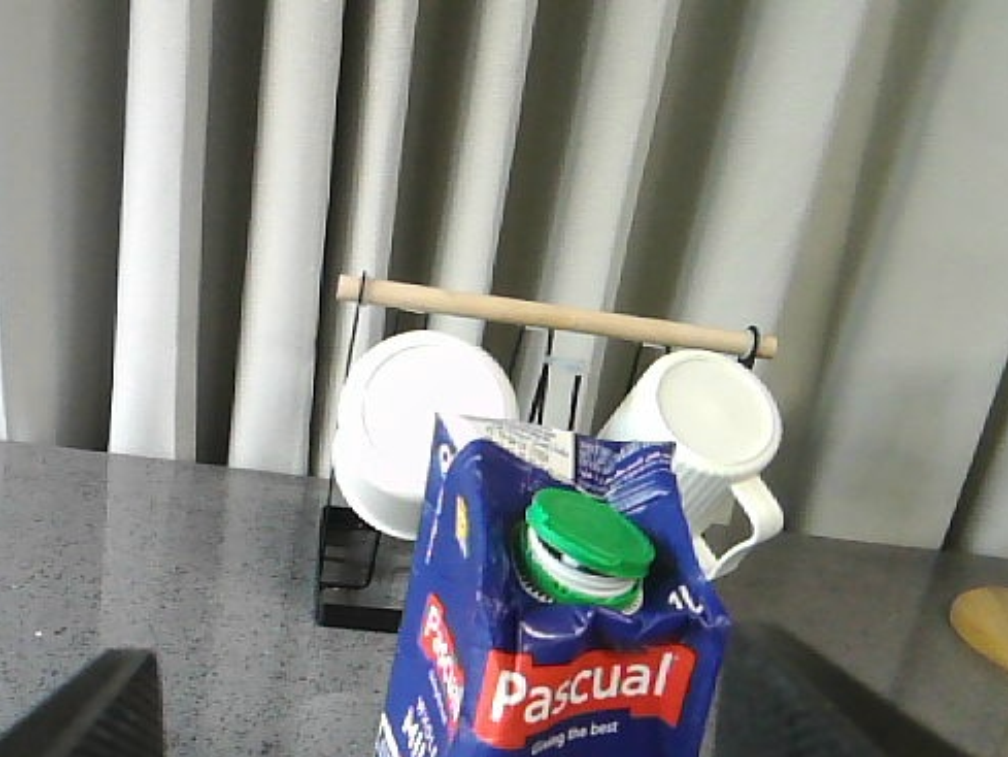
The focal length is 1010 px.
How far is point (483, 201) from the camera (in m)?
0.657
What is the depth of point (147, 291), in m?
0.670
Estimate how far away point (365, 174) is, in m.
0.643
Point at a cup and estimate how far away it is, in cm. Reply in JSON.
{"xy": [695, 401], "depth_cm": 50.1}
